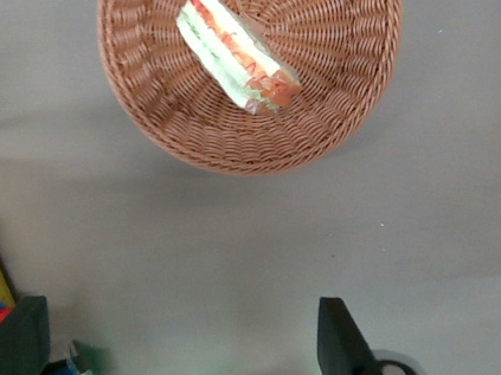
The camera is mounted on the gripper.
Question: Teleop here, how wide is the sandwich so I can set the jaws in cm? Answer in JSON.
Answer: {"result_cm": 5.1}

Question: Quick one: the sandwich or the basket, which is farther out from the camera? Answer in JSON.
Answer: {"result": "basket"}

